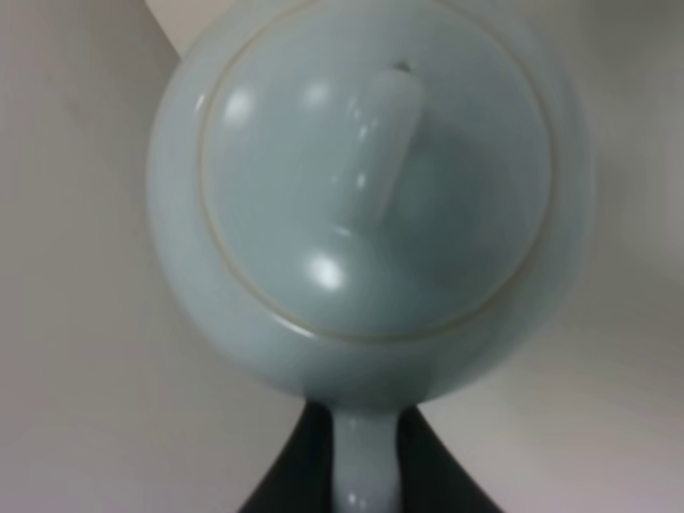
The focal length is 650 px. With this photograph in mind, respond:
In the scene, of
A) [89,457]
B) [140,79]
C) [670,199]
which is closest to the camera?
[670,199]

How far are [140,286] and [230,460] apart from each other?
0.08 m

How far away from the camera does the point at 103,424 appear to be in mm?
256

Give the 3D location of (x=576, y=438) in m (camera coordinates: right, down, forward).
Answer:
(0.084, 0.066, 0.234)

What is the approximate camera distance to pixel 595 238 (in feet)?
0.61

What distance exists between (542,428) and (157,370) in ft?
0.51

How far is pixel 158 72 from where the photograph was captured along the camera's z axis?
0.30 metres

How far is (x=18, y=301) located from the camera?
0.25 metres

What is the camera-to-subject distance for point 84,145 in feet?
0.91

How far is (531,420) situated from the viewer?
247 millimetres

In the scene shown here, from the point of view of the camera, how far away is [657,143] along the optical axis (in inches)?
6.33

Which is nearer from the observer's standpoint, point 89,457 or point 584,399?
point 584,399

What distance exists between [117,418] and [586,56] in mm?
211

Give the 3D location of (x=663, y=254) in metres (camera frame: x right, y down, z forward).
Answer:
(0.086, 0.000, 0.175)

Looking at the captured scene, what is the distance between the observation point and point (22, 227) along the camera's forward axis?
257mm

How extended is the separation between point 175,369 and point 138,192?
0.255ft

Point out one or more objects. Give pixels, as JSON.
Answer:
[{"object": "teapot", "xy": [182, 234]}]

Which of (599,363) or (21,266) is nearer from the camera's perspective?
(599,363)
